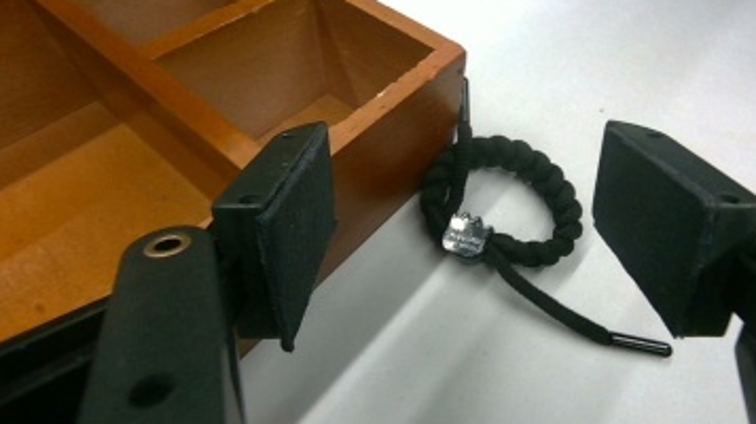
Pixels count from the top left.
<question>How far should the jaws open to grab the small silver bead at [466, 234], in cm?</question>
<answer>1.2 centimeters</answer>
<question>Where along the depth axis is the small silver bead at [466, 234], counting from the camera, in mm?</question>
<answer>139 millimeters</answer>
